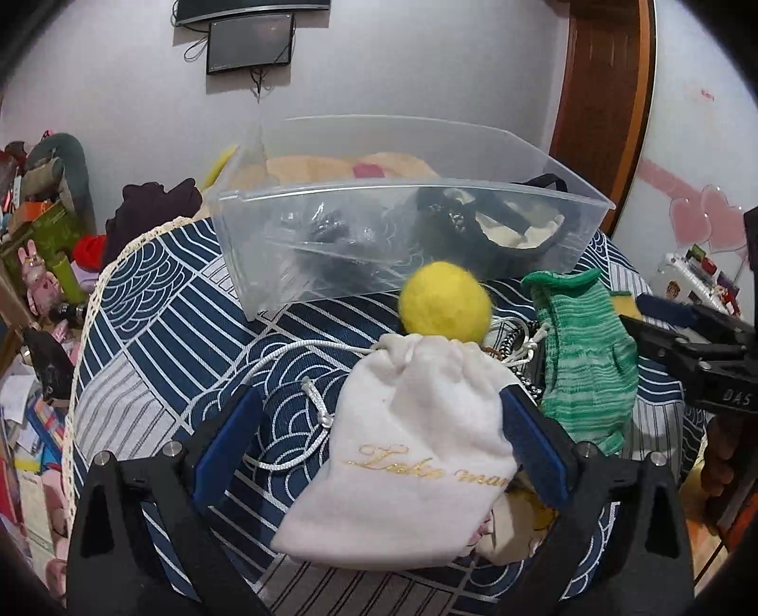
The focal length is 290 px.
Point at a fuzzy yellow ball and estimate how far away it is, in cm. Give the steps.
Location: (444, 302)
Endpoints: (400, 292), (492, 309)
Span in pixels = sqrt((492 - 400)^2 + (309 - 292)^2) = 94 px
Real span: about 4.4 cm
Depth = focal length * real span / span in pixels = 290 * 4.4 / 94 = 13.6 cm
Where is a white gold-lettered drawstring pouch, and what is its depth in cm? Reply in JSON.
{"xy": [408, 455], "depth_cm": 8.5}
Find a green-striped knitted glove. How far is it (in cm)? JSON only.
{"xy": [585, 360], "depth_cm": 10.7}
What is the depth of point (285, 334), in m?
0.147
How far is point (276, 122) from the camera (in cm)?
20.1
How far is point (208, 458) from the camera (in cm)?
6.1
